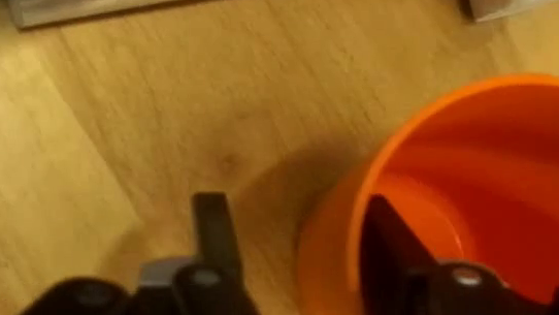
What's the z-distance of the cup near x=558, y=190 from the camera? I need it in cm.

21.9

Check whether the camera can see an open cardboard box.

No

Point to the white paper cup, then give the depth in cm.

White paper cup not visible

